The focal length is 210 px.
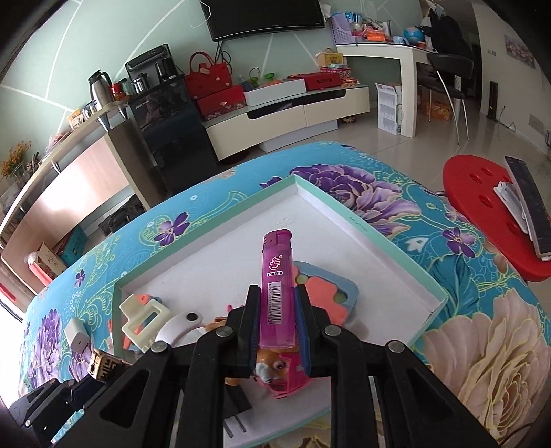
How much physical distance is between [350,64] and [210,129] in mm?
1433

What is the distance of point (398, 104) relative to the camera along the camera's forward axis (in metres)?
1.103

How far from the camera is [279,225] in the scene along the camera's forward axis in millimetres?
254

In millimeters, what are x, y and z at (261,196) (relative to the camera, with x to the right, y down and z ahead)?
(-16, -51, 265)

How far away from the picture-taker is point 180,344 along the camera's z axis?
0.134 m

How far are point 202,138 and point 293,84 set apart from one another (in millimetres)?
695

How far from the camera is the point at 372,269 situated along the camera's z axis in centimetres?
18.4

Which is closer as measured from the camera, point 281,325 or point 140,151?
point 281,325

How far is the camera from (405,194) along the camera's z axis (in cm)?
23.9

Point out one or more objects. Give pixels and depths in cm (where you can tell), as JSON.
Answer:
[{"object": "coral case", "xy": [323, 293], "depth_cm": 16.1}, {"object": "translucent purple lighter", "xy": [277, 286], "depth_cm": 11.9}, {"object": "red stool", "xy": [481, 213]}]

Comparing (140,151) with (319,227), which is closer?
(319,227)

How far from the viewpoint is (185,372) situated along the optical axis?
0.064 meters

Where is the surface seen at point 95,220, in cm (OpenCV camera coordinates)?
(-147.1, -13.7, 126.5)

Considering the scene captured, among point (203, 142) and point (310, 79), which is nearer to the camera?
point (203, 142)

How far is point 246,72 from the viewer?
1.178m

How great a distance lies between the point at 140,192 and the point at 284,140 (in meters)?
0.991

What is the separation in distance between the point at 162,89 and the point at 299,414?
1245 mm

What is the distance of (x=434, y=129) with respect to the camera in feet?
4.336
